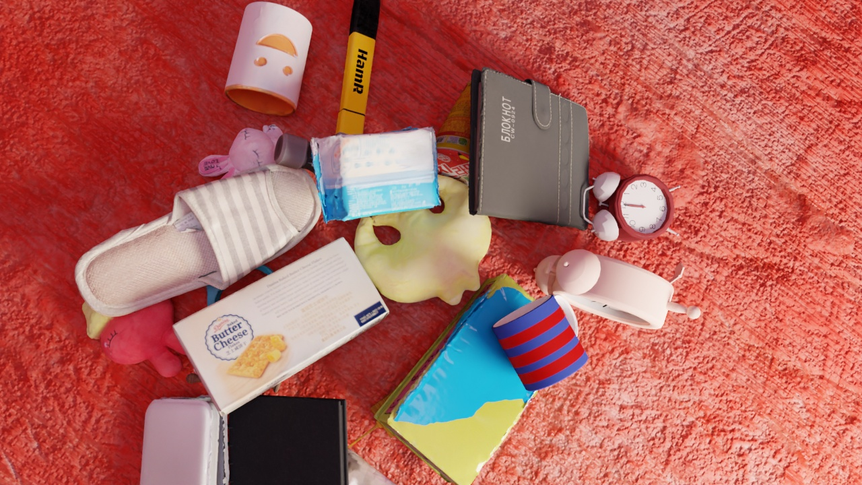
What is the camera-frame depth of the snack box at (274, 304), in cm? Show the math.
Edge pixels: (195, 370), (366, 273)
Real size across the view ≈ 21.9 cm
Size in pixels = √((366 − 195)² + (370 − 273)²) = 197 px
Focal length ≈ 620 px
Distance = focal length × real size ÷ size in pixels = 620 × 21.9 ÷ 197 = 68.9 cm
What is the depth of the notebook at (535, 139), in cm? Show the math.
Edge pixels: (530, 79), (530, 221)
Real size across the view ≈ 16.7 cm
Size in pixels = 221 − 79 = 142 px
Distance = focal length × real size ÷ size in pixels = 620 × 16.7 ÷ 142 = 72.9 cm
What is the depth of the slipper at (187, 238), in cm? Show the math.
Edge pixels: (75, 281), (320, 199)
Real size across the view ≈ 28.3 cm
Size in pixels = √((320 − 75)² + (281 − 199)²) = 258 px
Distance = focal length × real size ÷ size in pixels = 620 × 28.3 ÷ 258 = 68.0 cm
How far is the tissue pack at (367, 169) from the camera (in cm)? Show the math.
Edge pixels: (316, 179), (437, 169)
Real size across the view ≈ 13.3 cm
Size in pixels = √((437 − 316)² + (179 − 169)²) = 121 px
Distance = focal length × real size ÷ size in pixels = 620 × 13.3 ÷ 121 = 68.1 cm
